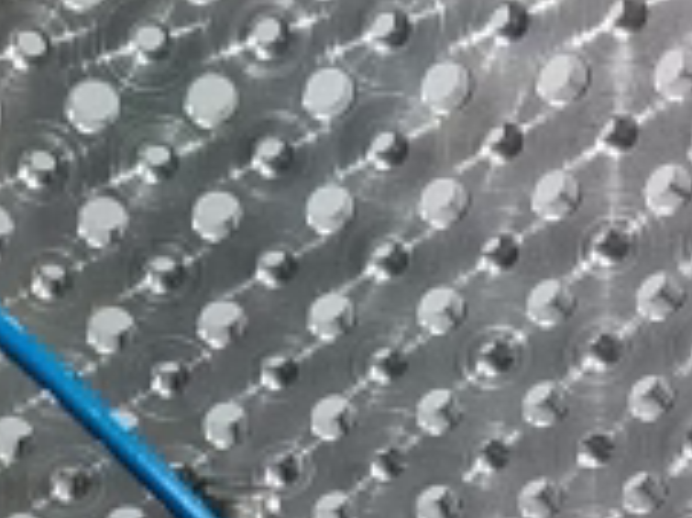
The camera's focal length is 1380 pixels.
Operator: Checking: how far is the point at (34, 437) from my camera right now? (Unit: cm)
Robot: 24.7 cm
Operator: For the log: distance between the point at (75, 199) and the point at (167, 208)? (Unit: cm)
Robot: 1.6 cm
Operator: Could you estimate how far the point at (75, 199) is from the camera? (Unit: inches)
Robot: 9.3 in
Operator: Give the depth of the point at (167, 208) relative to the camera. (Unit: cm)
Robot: 23.9 cm
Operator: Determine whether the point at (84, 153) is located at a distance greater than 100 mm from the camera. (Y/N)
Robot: Y
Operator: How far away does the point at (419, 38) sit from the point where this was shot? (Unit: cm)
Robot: 23.7 cm
